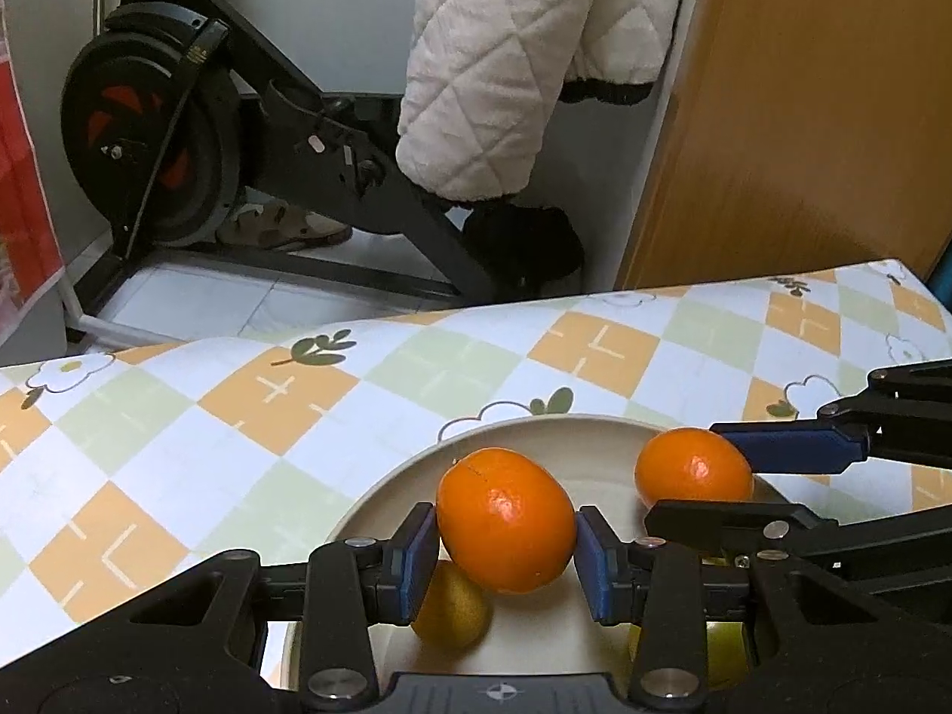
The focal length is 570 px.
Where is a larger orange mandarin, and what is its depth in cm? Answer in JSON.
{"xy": [505, 518], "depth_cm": 13.8}
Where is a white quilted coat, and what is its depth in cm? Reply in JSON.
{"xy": [516, 26], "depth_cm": 46.6}
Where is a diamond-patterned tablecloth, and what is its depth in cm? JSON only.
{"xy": [138, 446], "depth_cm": 20.9}
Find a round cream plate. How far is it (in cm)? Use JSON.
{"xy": [395, 485], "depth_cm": 18.6}
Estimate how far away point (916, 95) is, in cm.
33.6
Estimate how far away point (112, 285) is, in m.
0.951
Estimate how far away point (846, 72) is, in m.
0.345
